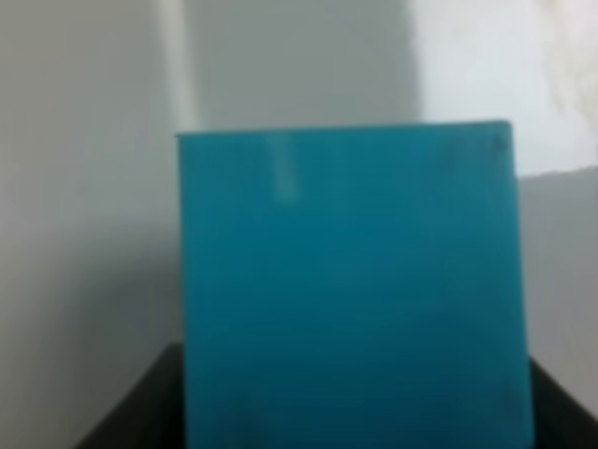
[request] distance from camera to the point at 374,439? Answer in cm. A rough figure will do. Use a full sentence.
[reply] The distance between the camera and the point at 374,439 comes out to 10cm.
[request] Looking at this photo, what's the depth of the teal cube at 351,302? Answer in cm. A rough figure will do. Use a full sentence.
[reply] The distance from the camera to the teal cube at 351,302 is 10cm.
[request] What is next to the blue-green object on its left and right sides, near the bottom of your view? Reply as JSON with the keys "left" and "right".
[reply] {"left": "dark gripper finger", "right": "dark gripper finger"}
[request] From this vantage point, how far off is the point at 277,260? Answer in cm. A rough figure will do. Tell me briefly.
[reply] The depth of the point at 277,260 is 10cm.
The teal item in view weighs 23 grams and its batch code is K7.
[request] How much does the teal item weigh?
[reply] The teal item weighs 23 grams.
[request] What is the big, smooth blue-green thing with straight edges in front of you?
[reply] A teal block
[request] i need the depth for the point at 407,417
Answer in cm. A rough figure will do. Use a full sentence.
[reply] The camera sees the point at 407,417 at a depth of 10cm.
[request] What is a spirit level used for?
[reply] A spirit level is used to check whether a surface is perfectly horizontal or vertical.
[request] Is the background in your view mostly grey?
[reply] Yes, most of the background is grey.
